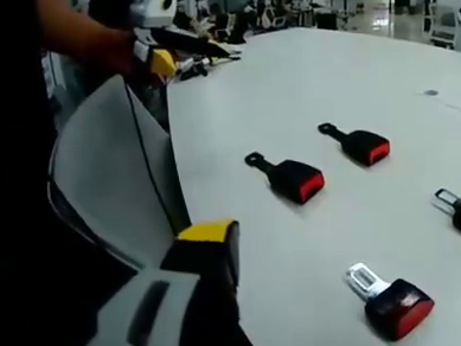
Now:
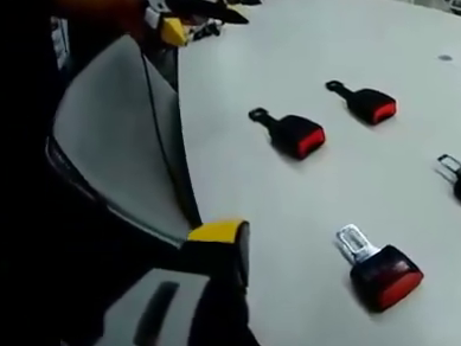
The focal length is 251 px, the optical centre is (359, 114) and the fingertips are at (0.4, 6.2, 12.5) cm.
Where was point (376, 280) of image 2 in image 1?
[390, 313]
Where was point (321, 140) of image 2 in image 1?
[321, 184]
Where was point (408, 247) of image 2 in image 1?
[415, 278]
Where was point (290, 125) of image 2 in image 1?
[289, 170]
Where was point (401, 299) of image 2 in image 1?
[415, 326]
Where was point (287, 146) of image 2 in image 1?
[287, 191]
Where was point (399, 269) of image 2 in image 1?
[411, 300]
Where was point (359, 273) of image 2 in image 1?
[373, 307]
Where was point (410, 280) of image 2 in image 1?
[422, 308]
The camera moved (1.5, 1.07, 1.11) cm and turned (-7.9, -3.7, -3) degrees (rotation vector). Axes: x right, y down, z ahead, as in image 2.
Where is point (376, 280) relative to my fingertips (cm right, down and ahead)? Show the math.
Same point in image 1: (390, 313)
Lens distortion: too large to triangulate
Depth by eye ≈ 16.4 cm
Right of the camera ≈ 1.3 cm
Down from the camera ≈ 13.0 cm
Offset = (right, down, depth) − fingertips = (1.3, 13.0, 16.4) − (0.4, 6.2, 12.5) = (0.9, 6.8, 3.9) cm
If I closed now, would that point be between the fingertips? no
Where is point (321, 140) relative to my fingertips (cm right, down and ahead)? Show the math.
Same point in image 1: (321, 184)
Lens distortion: too large to triangulate
Depth by eye ≈ 32.5 cm
Right of the camera ≈ -5.0 cm
Down from the camera ≈ 3.5 cm
Offset = (right, down, depth) − fingertips = (-5.0, 3.5, 32.5) − (0.4, 6.2, 12.5) = (-5.4, -2.7, 20.0) cm
If I closed now, would that point be between the fingertips? no
